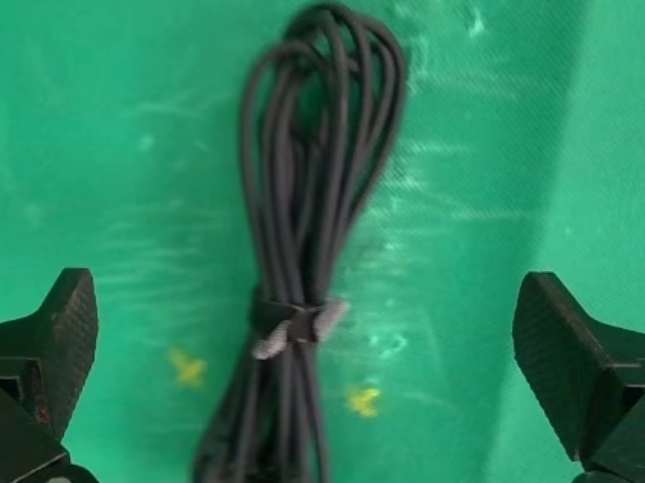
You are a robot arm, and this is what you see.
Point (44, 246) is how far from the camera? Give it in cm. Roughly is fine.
Maybe 23cm.
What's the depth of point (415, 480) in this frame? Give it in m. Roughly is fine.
Estimated at 0.24m.
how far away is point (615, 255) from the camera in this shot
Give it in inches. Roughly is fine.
Around 9in.
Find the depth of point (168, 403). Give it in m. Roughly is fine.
It's about 0.24m away.
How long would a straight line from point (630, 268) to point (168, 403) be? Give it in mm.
Close to 163mm.
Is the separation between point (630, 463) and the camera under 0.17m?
Yes.
